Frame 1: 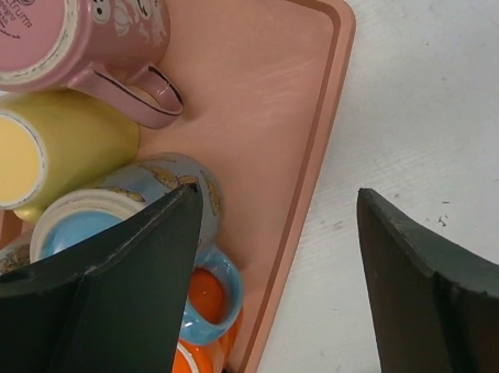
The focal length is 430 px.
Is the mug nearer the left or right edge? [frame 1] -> left
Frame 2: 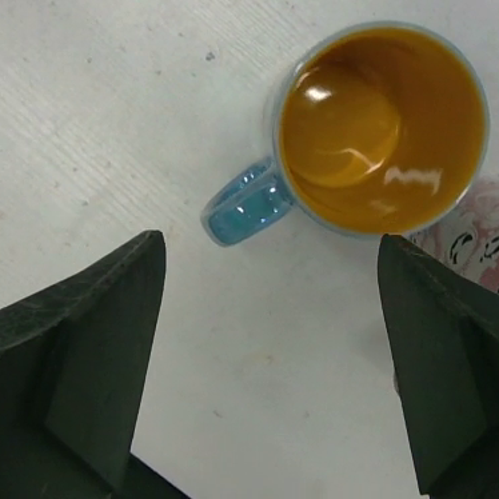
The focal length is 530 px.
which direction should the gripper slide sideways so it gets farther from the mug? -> left
